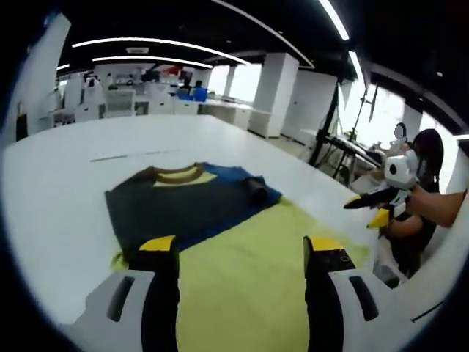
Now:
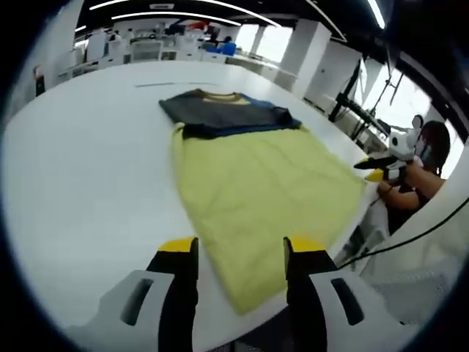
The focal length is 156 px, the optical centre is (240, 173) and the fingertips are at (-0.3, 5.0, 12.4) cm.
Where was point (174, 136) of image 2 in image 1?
[115, 266]
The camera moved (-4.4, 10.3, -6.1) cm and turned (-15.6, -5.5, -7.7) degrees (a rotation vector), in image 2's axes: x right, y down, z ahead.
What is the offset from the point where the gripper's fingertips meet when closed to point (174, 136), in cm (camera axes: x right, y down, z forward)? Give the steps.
Same point in image 1: (115, 266)
Lens distortion: too large to triangulate
Depth ≈ 20.6 cm
Right of the camera ≈ -9.5 cm
Down from the camera ≈ -5.3 cm
Offset = (right, down, depth) - fingertips = (-9.5, -5.3, 20.6) - (-0.3, 5.0, 12.4) = (-9.2, -10.3, 8.2) cm
Between the fingers? no
